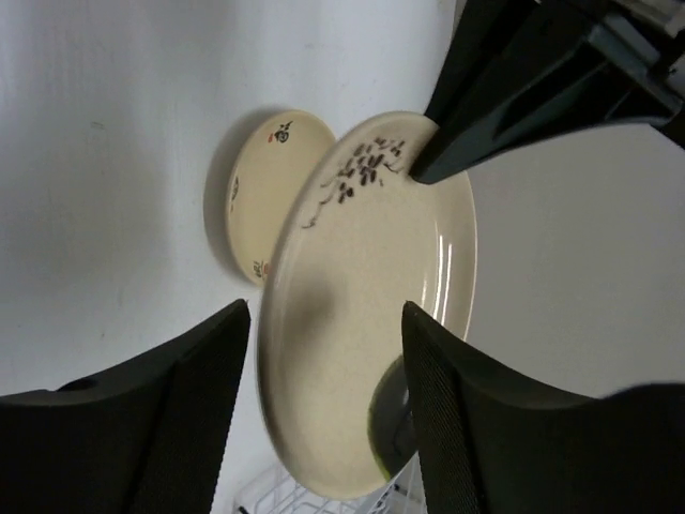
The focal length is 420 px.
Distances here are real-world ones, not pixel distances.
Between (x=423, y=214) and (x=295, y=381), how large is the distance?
0.329 ft

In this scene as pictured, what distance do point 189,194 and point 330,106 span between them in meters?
0.171

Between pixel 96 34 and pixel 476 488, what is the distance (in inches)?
10.36

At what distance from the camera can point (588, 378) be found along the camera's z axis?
58.6 centimetres

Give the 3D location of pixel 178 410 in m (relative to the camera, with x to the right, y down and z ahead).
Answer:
(-0.033, 0.030, 0.084)

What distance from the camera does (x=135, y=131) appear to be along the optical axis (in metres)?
0.245

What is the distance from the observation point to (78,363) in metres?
0.248

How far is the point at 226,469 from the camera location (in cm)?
38.6

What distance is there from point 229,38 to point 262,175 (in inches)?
3.94

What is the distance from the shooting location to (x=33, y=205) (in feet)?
0.692

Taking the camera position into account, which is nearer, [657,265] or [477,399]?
[477,399]

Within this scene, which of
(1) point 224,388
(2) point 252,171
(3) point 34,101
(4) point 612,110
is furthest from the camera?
(2) point 252,171

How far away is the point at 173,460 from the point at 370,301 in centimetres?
11.6

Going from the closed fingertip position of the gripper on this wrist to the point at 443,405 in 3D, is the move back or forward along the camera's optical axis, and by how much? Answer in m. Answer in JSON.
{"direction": "back", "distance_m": 0.065}

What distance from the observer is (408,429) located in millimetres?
201

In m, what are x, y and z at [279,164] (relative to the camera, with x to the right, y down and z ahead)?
(-0.053, -0.083, 0.353)

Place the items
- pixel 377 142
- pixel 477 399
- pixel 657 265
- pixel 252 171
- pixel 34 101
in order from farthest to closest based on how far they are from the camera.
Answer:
1. pixel 657 265
2. pixel 252 171
3. pixel 34 101
4. pixel 377 142
5. pixel 477 399

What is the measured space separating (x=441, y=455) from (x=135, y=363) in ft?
0.220

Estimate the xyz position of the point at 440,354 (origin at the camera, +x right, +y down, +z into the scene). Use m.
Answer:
(0.022, 0.020, 0.094)

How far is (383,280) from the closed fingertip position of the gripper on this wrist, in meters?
0.050

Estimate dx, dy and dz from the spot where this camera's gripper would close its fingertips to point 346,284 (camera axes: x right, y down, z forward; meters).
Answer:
(0.008, -0.008, 0.020)

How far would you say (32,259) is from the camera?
21.6cm

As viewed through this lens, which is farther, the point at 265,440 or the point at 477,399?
the point at 265,440

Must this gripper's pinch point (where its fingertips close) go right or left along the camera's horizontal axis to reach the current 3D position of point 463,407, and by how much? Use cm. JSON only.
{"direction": "right", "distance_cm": 2.7}

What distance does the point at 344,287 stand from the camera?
16.9cm

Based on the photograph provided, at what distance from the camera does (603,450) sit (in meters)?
0.039

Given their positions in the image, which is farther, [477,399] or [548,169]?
[548,169]
